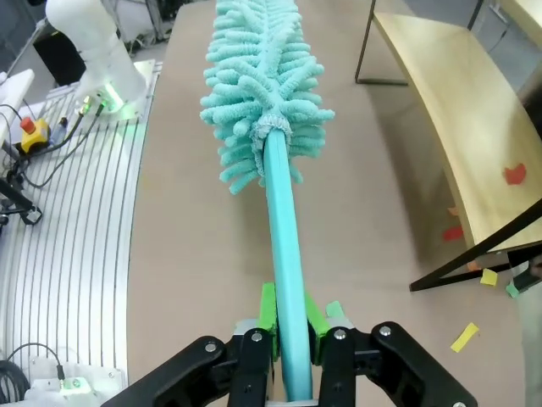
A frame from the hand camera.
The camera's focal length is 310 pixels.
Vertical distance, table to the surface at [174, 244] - 0.0 cm
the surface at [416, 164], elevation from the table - 0.0 cm
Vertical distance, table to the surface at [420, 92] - 16.1 cm
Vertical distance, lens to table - 40.4 cm
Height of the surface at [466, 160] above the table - 16.1 cm
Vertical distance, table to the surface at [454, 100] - 16.0 cm
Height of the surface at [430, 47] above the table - 16.0 cm
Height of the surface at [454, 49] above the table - 15.9 cm
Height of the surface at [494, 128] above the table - 16.0 cm
